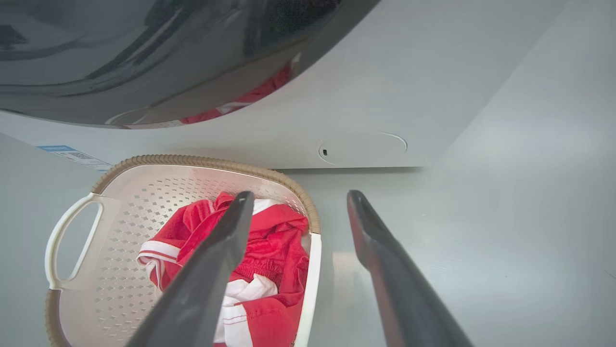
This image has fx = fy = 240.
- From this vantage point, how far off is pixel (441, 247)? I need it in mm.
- approximately 327 mm
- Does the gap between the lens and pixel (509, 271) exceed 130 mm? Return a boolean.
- true
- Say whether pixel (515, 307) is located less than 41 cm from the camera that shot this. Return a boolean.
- true
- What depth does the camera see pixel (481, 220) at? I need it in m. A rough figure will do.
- approximately 0.33 m
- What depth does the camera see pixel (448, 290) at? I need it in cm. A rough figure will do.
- approximately 31 cm
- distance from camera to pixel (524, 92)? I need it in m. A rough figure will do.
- approximately 0.37 m
